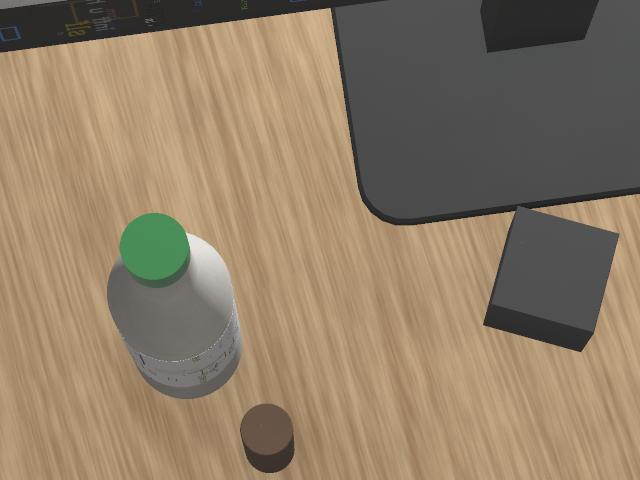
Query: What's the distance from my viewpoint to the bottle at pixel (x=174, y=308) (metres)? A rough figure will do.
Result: 0.95 m
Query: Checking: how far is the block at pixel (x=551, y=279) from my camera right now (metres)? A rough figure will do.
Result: 1.07 m
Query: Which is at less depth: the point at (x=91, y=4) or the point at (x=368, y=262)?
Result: the point at (x=91, y=4)
